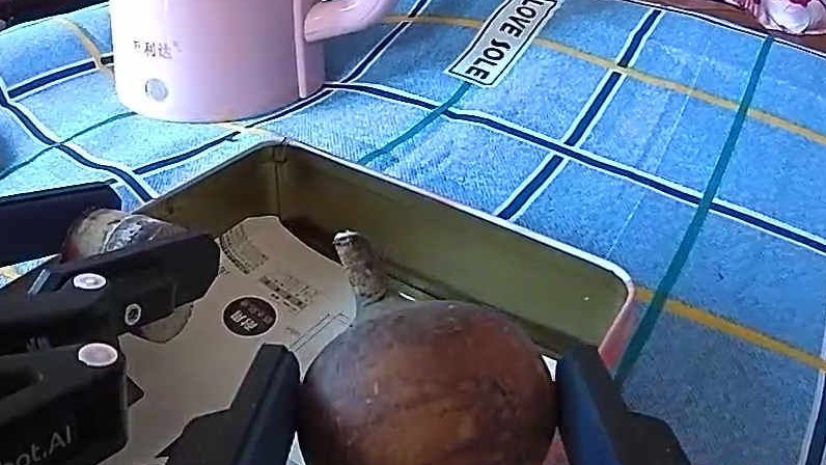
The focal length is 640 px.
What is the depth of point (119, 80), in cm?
36.2
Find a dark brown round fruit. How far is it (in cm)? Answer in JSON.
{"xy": [429, 410], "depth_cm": 9.9}
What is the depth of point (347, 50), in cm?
42.8
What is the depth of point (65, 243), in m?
0.152
